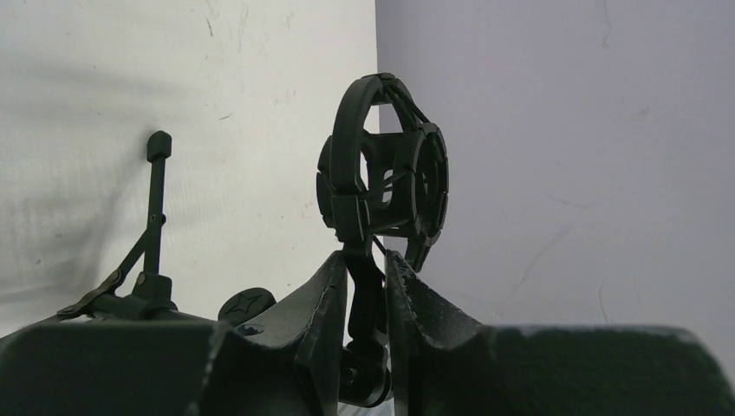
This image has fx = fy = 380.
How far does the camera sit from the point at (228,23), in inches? 12.0 in
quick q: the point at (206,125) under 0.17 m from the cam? no
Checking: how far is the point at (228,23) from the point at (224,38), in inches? 0.6 in
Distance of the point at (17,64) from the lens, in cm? 19.0 cm
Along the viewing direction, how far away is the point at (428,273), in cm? 60.4 cm
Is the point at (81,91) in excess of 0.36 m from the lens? no
